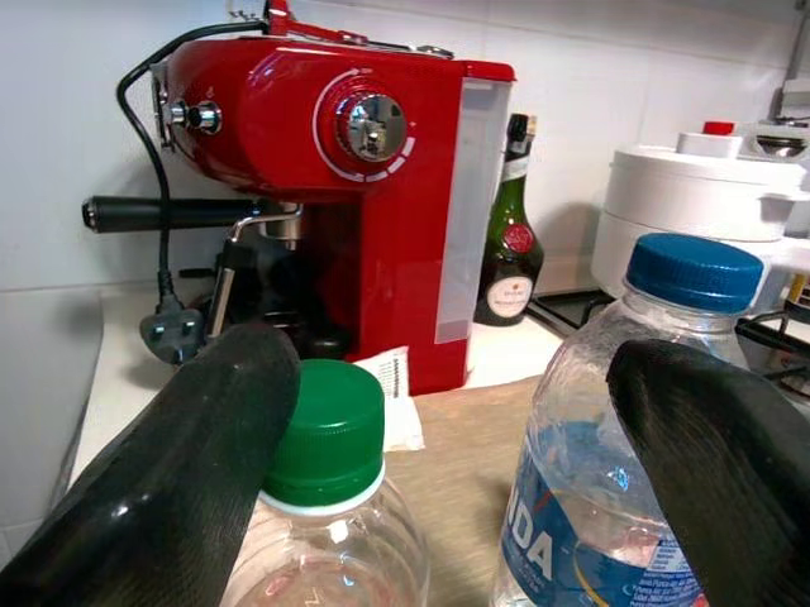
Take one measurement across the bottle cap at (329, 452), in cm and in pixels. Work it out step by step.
Actual size ≈ 3.1 cm
Edges: (313, 505), (357, 367)
Apparent size = √((357 − 313)² + (505 − 367)²) = 145 px
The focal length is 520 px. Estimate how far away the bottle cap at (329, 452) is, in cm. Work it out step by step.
Distance = focal length × actual size ÷ apparent size = 520 × 3.1 ÷ 145 = 11.1 cm
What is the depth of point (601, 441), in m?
0.136
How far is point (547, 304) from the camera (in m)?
0.663
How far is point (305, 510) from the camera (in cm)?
10.6
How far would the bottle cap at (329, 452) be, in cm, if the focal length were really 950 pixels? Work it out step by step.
Distance = focal length × actual size ÷ apparent size = 950 × 3.1 ÷ 145 = 20.3 cm
